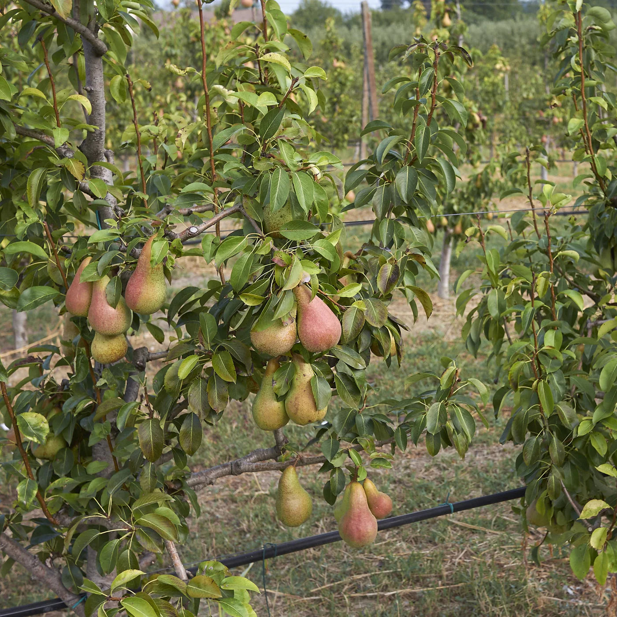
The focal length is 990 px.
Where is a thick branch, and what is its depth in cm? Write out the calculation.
Pixel: (257, 464)
Edge pixels: (188, 479), (392, 440)
Size in the image = √((392 − 188)² + (479 − 440)²) = 208 px
Actual size ≈ 34.4 cm
Distance = focal length × actual size / size in the image = 990 × 34.4 / 208 = 163.7 cm
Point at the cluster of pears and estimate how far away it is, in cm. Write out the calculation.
Pixel: (281, 343)
Edge pixels: (274, 430), (310, 289)
Size in the image = √((310 − 274)² + (430 − 289)²) = 146 px
Actual size ≈ 19.7 cm
Distance = focal length × actual size / size in the image = 990 × 19.7 / 146 = 133.6 cm
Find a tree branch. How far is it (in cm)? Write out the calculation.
Pixel: (203, 225)
Edge pixels: (171, 239), (241, 206)
Size in the image = √((241 − 171)² + (239 − 206)²) = 77 px
Actual size ≈ 10.9 cm
Distance = focal length × actual size / size in the image = 990 × 10.9 / 77 = 140.1 cm
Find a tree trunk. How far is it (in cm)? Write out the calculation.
Pixel: (445, 268)
Edge pixels: (442, 299), (447, 231)
Size in the image = √((447 − 442)² + (299 − 231)²) = 68 px
Actual size ≈ 33.8 cm
Distance = focal length × actual size / size in the image = 990 × 33.8 / 68 = 492.1 cm
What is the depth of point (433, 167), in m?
1.616
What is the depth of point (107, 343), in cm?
147.8
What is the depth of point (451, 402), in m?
1.568
